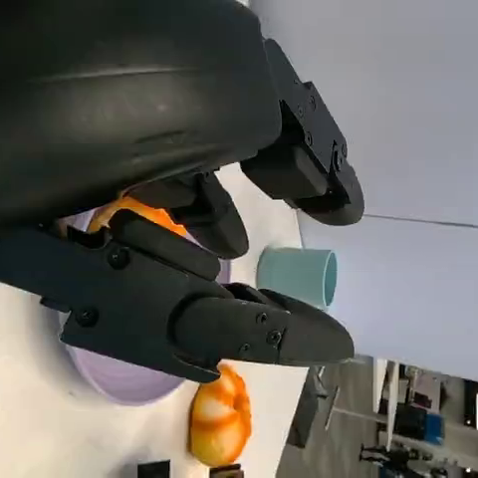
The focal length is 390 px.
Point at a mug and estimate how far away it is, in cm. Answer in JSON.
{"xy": [302, 277], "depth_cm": 50.9}
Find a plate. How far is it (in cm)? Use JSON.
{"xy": [121, 378], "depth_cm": 29.9}
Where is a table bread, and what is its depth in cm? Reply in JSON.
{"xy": [219, 428], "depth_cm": 39.4}
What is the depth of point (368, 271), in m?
0.671
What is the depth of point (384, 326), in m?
0.739
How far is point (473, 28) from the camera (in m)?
0.399
